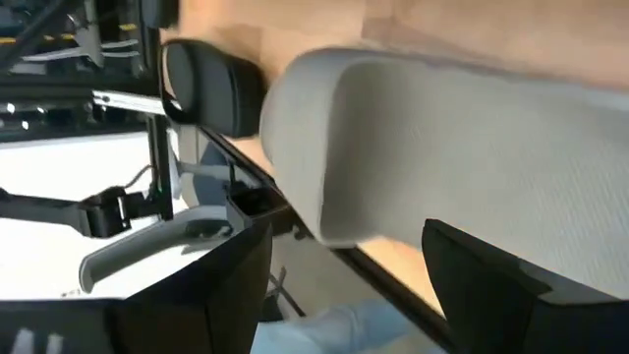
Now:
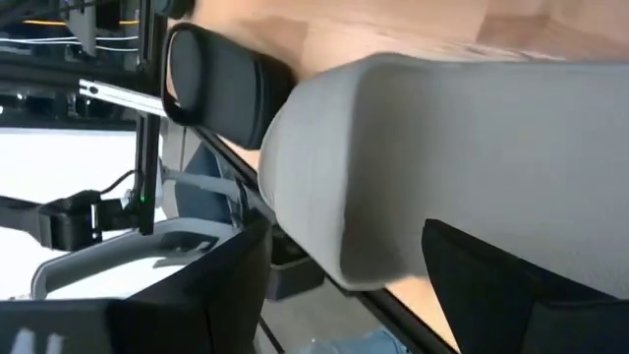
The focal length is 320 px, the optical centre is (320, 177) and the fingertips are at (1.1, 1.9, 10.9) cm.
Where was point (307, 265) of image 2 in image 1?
[279, 213]
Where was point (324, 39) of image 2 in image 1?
[276, 41]
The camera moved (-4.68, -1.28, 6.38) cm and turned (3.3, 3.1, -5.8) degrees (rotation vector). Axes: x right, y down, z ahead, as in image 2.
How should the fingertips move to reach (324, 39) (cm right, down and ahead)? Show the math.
Match in image 1: (276, 41)
Lens distortion: small
Corrected for the turn = (276, 41) rotated by (-3.3, -3.1, 5.8) degrees = (272, 57)
Shift in x = 272 − 324 = -52 px
Pixels from centre = 272 − 320 = -48 px
Depth = (focal length × move right − pixels from centre × move ahead) ÷ shift = (320 × (-4.68) − (-48) × 6.38) ÷ (-52) = (-1497.6 − (-306.24)) ÷ (-52) = -1191.36 ÷ (-52) = 22.9 cm
Right of the camera = (x − centre x) × depth ÷ focal length = (324 − 320) × 22.9 ÷ 320 = 0.3 cm
Down from the camera = (y − centre y) × depth ÷ focal length = (39 − 177) × 22.9 ÷ 320 = -9.9 cm
From the fingertips = (right, down, depth) − fingertips = (0.3, -9.9, 22.9) − (1.1, 1.9, 10.9) = (-0.8, -11.8, 12.0) cm
Would closing now pinch that exact spot? no
